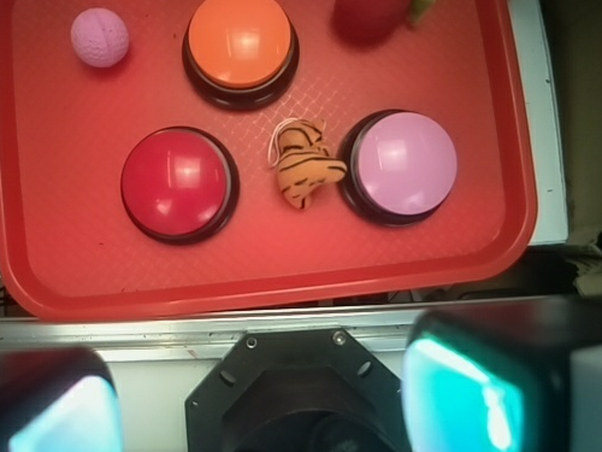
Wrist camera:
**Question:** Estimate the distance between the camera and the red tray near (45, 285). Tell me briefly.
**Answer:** Roughly 0.289 m from the viewpoint.

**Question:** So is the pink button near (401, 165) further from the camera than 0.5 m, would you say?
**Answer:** no

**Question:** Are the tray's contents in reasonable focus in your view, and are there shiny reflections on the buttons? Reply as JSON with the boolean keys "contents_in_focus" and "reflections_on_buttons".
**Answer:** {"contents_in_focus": true, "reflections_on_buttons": true}

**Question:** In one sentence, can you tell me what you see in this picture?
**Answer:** I see a red tray holding three round push buttons in orange, red and pinkish-purple, a small tiger-striped toy, a pink textured ball and a red object with a green end, with parts of my dark gripper at the bottom of the view.

